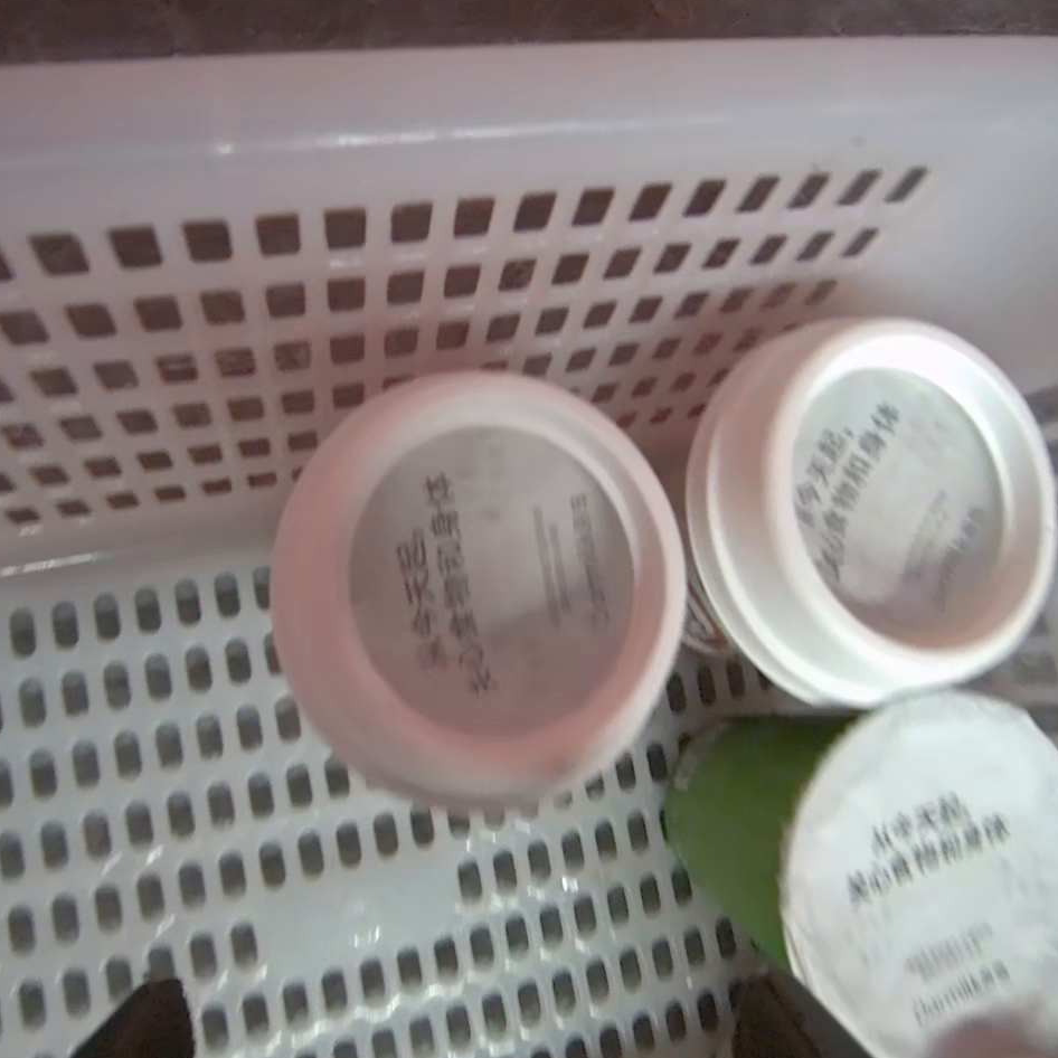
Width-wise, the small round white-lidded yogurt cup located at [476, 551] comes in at 6.8 centimetres.
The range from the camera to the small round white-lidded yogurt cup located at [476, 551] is 13.3 centimetres.
